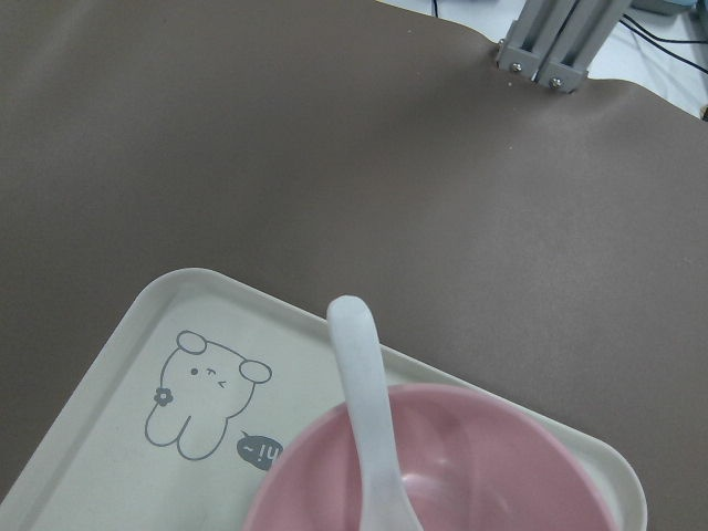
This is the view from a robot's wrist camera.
Relative to point (454, 288), point (125, 66) is further back by 5.2 cm.
Relative to point (53, 260), point (503, 106) is further back by 8.2 cm.
Relative to point (422, 398), point (185, 394) is further back by 5.4 cm.
The picture puts point (610, 490) at a depth of 28.6 cm.
Point (422, 398) and point (454, 288) are 11.4 cm apart.
The distance separating point (503, 106) and point (185, 394) is roughly 30.8 cm.
